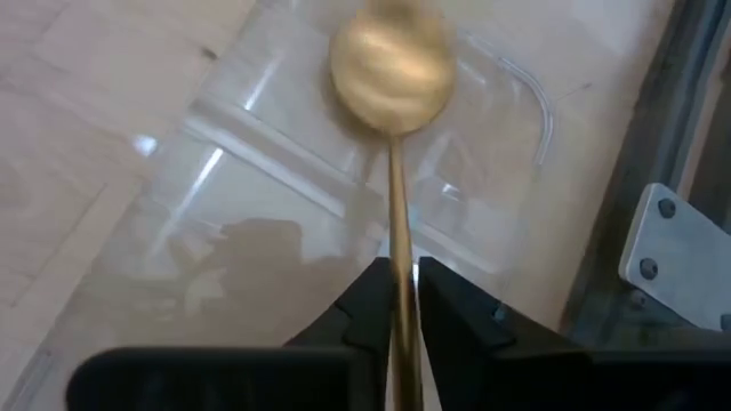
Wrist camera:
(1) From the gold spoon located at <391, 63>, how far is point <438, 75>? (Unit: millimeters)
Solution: Around 18 mm
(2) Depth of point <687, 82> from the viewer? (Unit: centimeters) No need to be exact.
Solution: Around 20 cm
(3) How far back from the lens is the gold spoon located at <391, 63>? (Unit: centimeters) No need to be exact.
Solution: Around 14 cm
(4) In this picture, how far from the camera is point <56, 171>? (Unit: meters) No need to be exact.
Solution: Around 0.12 m
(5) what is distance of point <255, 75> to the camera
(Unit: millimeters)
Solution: Around 147 mm
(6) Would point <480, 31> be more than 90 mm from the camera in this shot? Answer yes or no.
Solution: Yes
